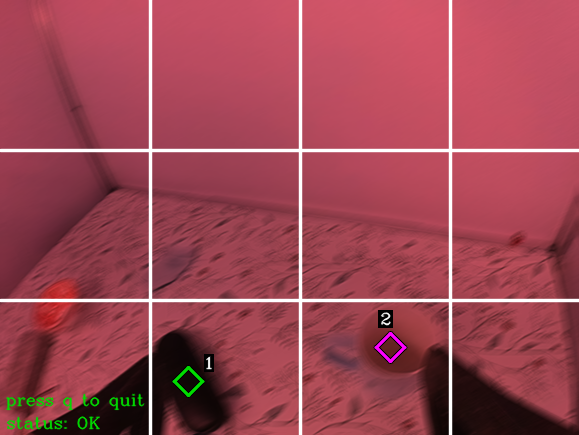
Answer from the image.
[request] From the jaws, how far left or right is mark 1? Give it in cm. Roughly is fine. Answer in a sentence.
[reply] I need to move sideways to line up with mark 1, and the move is 13 centimeters left.
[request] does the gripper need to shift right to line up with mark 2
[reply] Yes.
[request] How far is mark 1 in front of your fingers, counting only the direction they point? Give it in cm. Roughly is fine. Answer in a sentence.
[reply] In the gripper's forward direction, the gap from the tips to mark 1 measures 15 centimeters.
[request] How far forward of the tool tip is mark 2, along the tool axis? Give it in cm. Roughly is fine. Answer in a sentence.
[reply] Measured along the approach axis, the fingertips are short of mark 2 by 16 centimeters.
